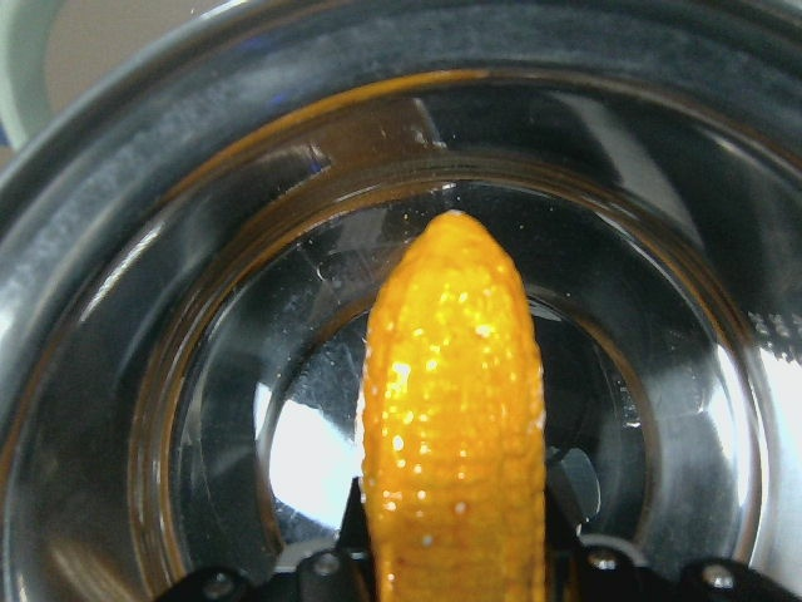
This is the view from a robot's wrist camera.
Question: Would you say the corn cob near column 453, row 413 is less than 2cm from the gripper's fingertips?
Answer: No.

